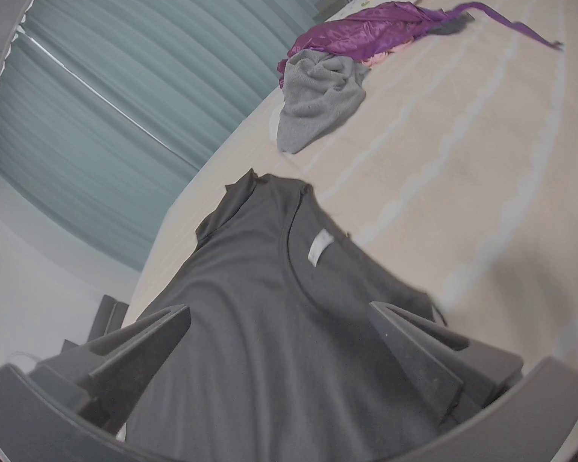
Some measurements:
<question>How far into the scene is point 233,109, counting from the camera? Round it. Reply in plain English.</question>
<answer>The distance from the camera to point 233,109 comes out to 129 cm.</answer>
<question>Depth order question: does point 364,87 come after point 113,147 going away from the camera? Write 1 for yes and 0 for no.</question>
<answer>0</answer>
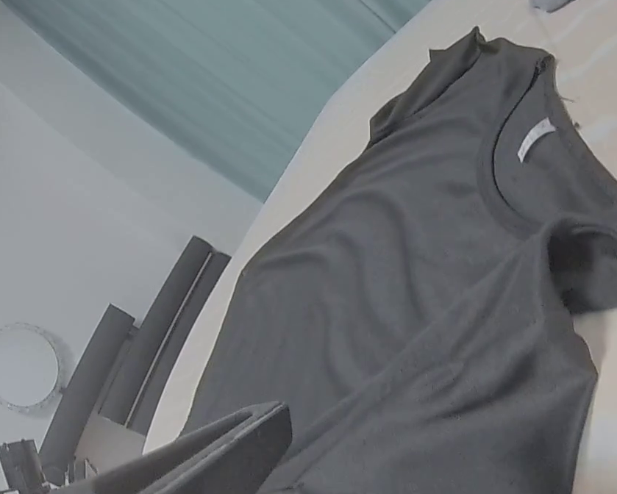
<question>How far into the scene is point 558,126, counting from the camera? Round it. Reply in plain English.</question>
<answer>The distance from the camera to point 558,126 comes out to 18 cm.</answer>
<question>Depth order question: does point 205,175 come after point 254,45 going away from the camera? Write 1 for yes and 0 for no.</question>
<answer>1</answer>
